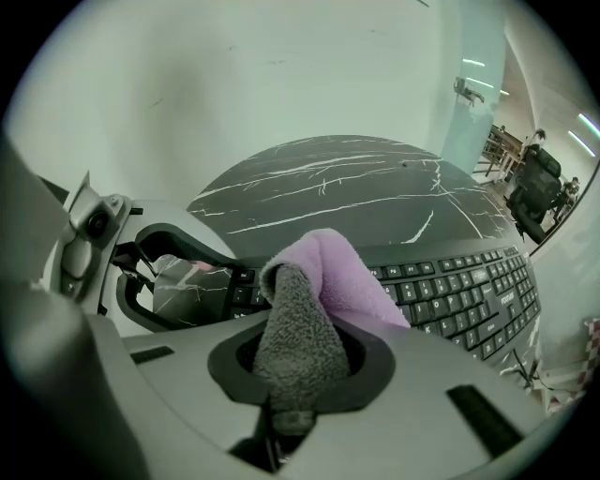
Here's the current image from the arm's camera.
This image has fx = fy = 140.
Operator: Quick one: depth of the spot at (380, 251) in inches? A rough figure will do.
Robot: 5 inches
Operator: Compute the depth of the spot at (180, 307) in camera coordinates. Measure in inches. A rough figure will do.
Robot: 6 inches
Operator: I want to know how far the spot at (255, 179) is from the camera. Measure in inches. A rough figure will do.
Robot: 12 inches
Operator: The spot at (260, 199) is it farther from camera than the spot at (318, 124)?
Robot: No
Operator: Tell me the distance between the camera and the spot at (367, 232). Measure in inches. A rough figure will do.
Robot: 7 inches
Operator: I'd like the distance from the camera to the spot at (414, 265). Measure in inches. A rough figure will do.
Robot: 5 inches
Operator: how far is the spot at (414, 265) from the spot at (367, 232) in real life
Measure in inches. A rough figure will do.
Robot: 3 inches
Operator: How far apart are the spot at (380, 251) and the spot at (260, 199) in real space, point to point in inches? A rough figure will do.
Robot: 9 inches
